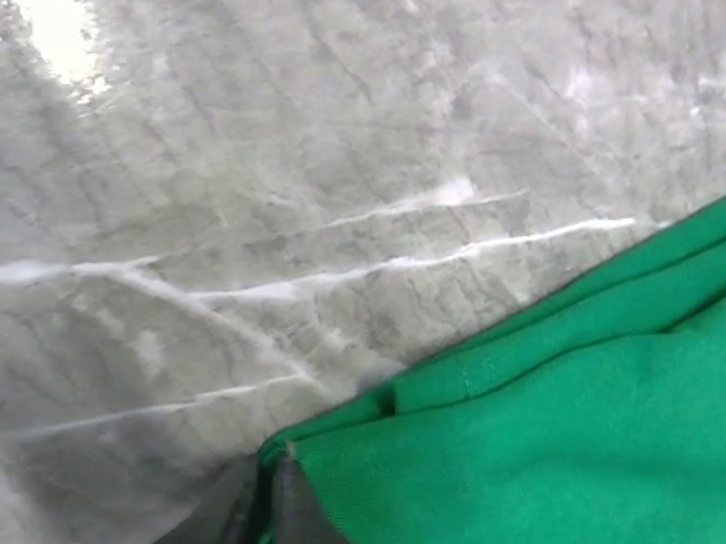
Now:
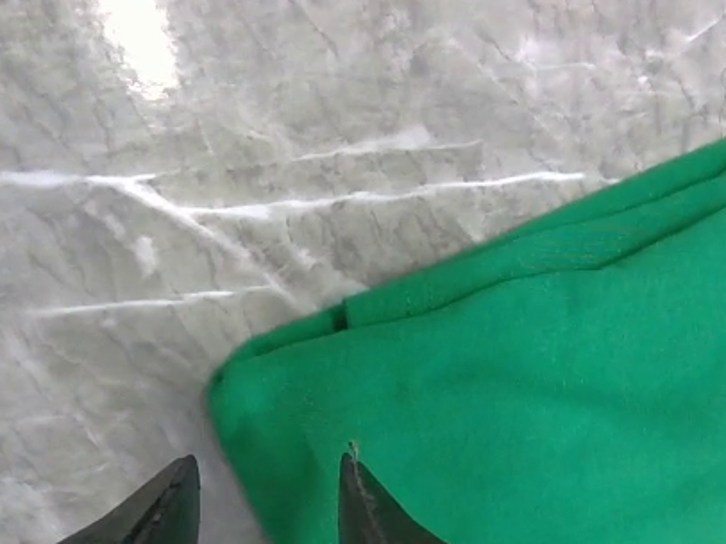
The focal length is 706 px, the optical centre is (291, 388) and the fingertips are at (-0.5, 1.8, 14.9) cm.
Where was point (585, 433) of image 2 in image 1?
[653, 510]
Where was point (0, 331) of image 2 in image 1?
out of view
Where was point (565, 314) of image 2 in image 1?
[636, 382]
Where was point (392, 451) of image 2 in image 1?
out of view
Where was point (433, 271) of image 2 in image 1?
[489, 344]
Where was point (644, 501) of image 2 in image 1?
out of view
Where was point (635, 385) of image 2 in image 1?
[702, 451]
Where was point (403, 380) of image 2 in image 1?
[460, 469]
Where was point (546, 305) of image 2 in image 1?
[615, 374]
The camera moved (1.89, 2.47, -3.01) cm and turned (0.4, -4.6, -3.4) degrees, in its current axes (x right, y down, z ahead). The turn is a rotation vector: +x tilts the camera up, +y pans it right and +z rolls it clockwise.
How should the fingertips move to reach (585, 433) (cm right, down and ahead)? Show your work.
Match in image 1: (653, 510)
Lens distortion: small
Without the rotation = (653, 510) rotated by (-0.4, 4.6, 3.4) degrees = (720, 545)
Shift in x = 720 − 585 = 135 px
Pixels from centre = 720 − 291 = 429 px
Depth = (focal length × move right − pixels from centre × move ahead) ÷ shift = (706 × 1.89 − 429 × (-3.01)) ÷ 135 = (1334.34 − (-1291.29)) ÷ 135 = 2625.63 ÷ 135 = 19.4 cm
Right of the camera = (x − centre x) × depth ÷ focal length = (585 − 291) × 19.4 ÷ 706 = 8.1 cm
Down from the camera = (y − centre y) × depth ÷ focal length = (433 − 388) × 19.4 ÷ 706 = 1.2 cm
From the fingertips = (right, down, depth) − fingertips = (8.1, 1.2, 19.4) − (-0.5, 1.8, 14.9) = (8.6, -0.6, 4.5) cm
Would the fingertips close on that exact spot? no
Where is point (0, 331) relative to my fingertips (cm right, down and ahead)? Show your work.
Match in image 1: out of view, so can't triangulate
Estimated depth ≈ 16.5 cm
Right of the camera = (x − centre x) × depth ÷ focal length = (0 − 291) × 16.5 ÷ 706 = -6.8 cm
Down from the camera = (y − centre y) × depth ÷ focal length = (331 − 388) × 16.5 ÷ 706 = -1.3 cm
From the fingertips = (right, down, depth) − fingertips = (-6.8, -1.3, 16.5) − (-0.5, 1.8, 14.9) = (-6.3, -3.1, 1.6) cm
Would the fingertips close on that exact spot? no
